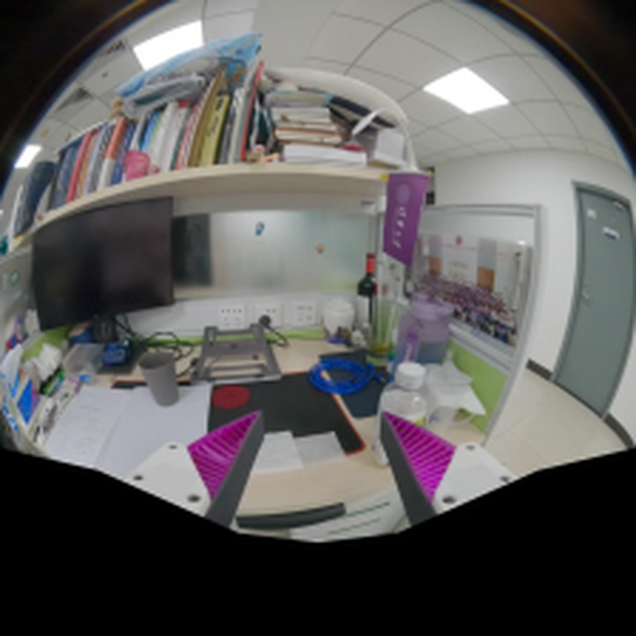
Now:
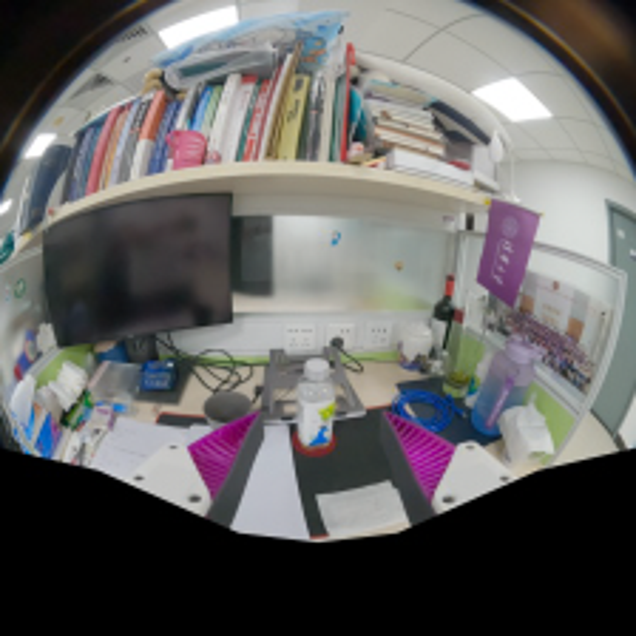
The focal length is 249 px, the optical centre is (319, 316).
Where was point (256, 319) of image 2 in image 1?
[195, 302]
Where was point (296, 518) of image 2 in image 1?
hidden
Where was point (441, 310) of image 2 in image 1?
[363, 287]
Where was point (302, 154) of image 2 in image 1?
[218, 160]
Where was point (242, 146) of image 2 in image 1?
[175, 158]
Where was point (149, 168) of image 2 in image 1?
[111, 181]
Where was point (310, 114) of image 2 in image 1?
[226, 127]
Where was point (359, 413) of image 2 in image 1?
[274, 376]
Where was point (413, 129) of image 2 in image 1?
[309, 125]
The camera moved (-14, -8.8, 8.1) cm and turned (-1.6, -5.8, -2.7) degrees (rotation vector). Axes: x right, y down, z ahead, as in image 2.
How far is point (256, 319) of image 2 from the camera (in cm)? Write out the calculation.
In image 1: (195, 302)
Lens distortion: too large to triangulate
Estimated depth: about 65.5 cm
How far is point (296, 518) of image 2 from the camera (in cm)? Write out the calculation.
In image 1: hidden, so can't triangulate
Estimated depth: about 27.5 cm
